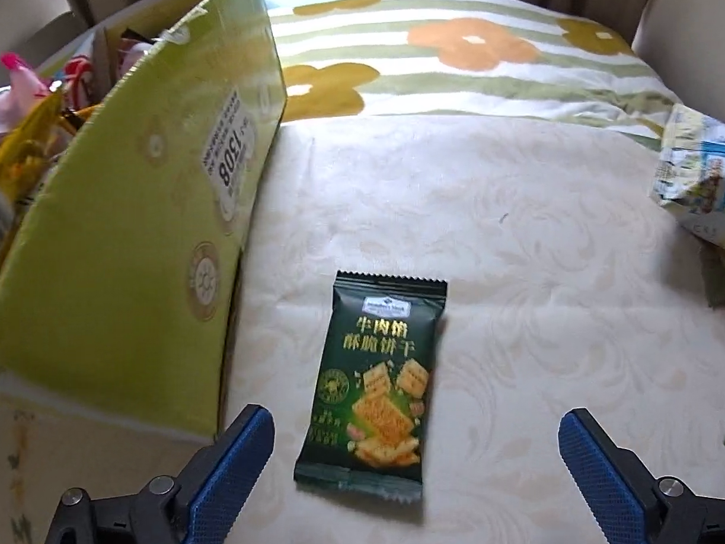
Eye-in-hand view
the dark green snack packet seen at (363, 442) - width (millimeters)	47
